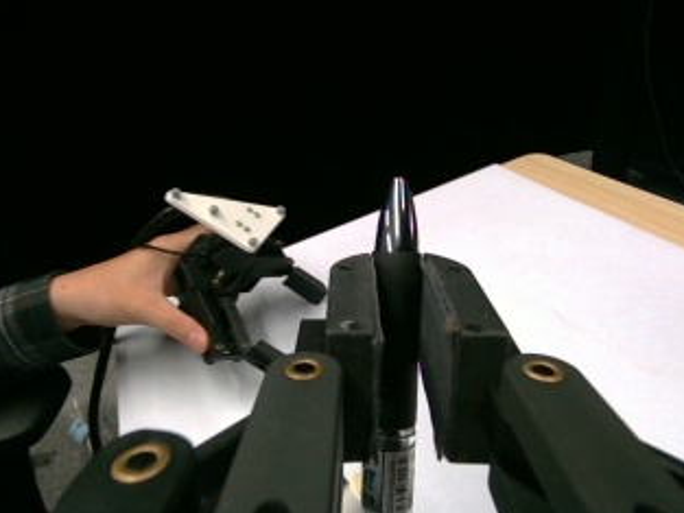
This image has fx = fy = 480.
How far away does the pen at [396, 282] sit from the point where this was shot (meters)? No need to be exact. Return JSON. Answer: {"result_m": 0.10}
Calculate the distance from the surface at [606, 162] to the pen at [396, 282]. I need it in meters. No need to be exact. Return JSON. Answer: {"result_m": 1.72}
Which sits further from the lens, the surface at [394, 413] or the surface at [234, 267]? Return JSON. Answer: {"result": "surface at [234, 267]"}
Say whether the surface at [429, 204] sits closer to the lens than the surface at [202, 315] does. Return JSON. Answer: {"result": false}
